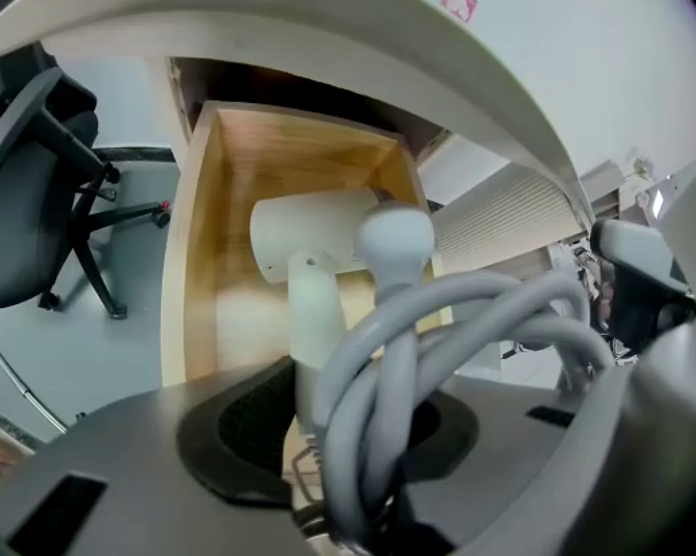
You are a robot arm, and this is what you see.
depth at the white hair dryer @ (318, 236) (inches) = 5.5
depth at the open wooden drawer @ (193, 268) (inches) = 4.5
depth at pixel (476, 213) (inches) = 24.5
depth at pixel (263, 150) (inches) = 7.4
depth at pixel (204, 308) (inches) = 5.6
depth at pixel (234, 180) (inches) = 8.1
